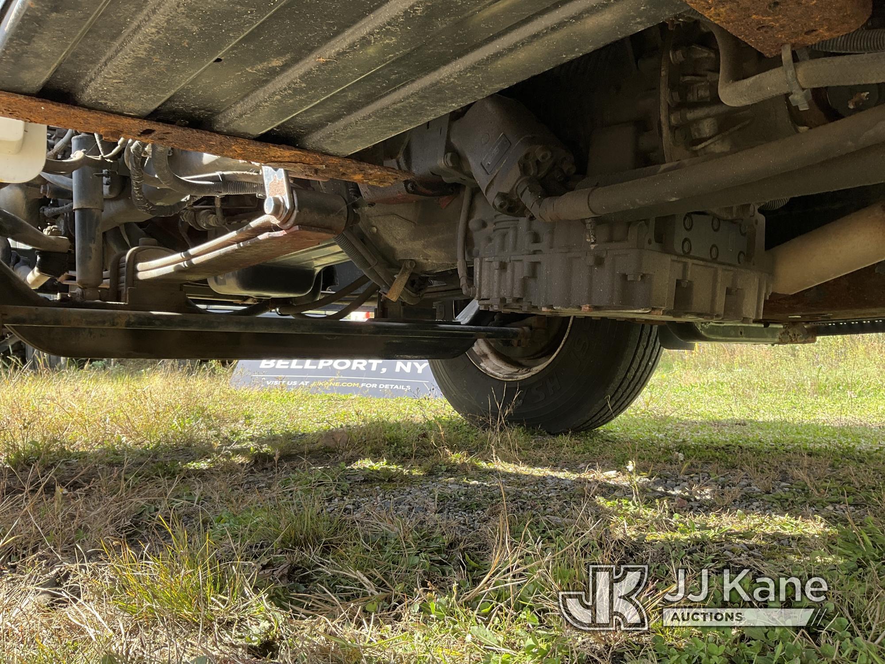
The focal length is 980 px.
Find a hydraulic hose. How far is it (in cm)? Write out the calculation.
Position in the image: (463, 243)
Opposite edges: (463, 293), (464, 187)
Apparent size = √((464 - 463)² + (293 - 187)²) = 106 px
Physical size ≈ 21.7 cm
Distance = focal length · physical size / apparent size = 980 · 21.7 / 106 = 200.6 cm
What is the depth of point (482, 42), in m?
1.431
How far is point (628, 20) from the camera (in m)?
1.348
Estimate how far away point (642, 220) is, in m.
1.730
